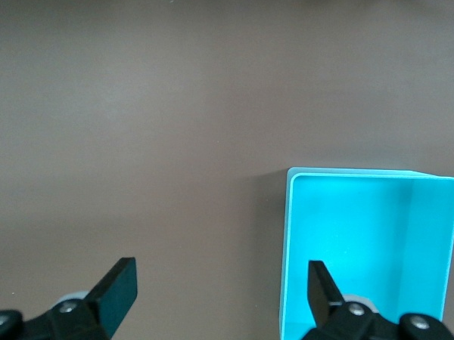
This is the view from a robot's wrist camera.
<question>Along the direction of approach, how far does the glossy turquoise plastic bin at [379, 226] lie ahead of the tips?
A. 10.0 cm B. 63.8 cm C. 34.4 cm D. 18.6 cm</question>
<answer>C.</answer>
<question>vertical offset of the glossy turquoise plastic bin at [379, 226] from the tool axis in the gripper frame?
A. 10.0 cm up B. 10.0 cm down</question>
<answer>B.</answer>
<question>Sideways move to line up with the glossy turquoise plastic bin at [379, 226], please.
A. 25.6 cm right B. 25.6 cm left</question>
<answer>A.</answer>
